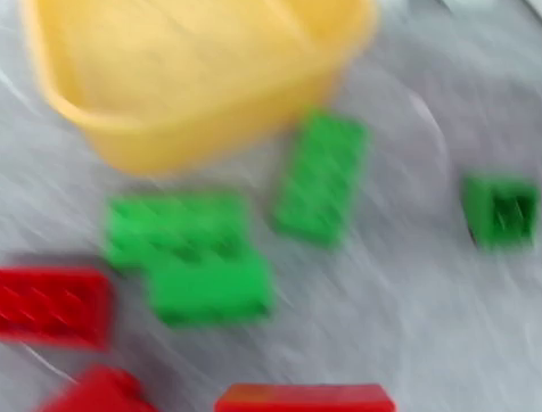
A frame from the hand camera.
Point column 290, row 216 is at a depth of 21.1 cm.
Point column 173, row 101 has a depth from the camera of 25.6 cm.
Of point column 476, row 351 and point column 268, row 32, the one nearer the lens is point column 476, row 351.
